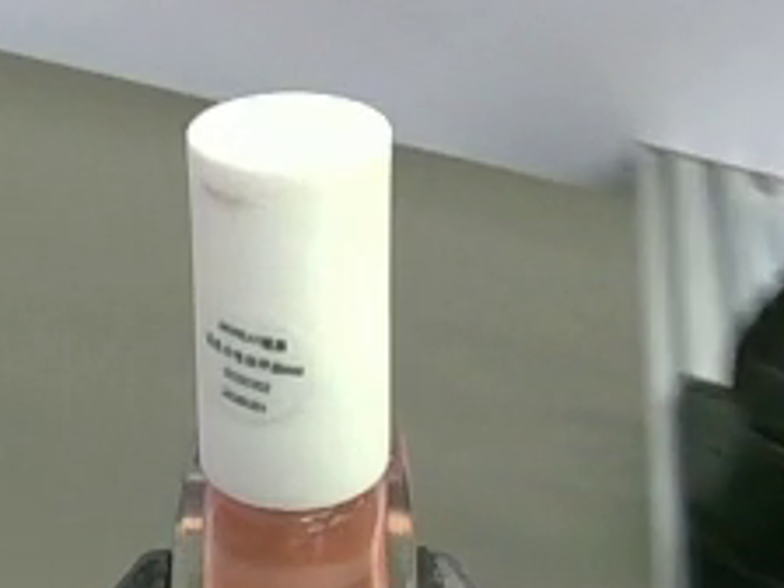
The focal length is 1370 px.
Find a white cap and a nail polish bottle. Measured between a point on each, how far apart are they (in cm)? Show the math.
White cap: pixel (285, 166), depth ≈ 9.8 cm
Nail polish bottle: pixel (292, 551), depth ≈ 11.2 cm
Gap across the image ≈ 2.9 cm
Depth gap = 11.2 − 9.8 = 1.4 cm
Distance = √(gap across the image² + depth gap²) = √(2.9² + 1.4²) = 3.2 cm
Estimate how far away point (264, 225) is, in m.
0.10
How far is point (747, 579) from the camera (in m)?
0.56
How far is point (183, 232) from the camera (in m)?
0.69
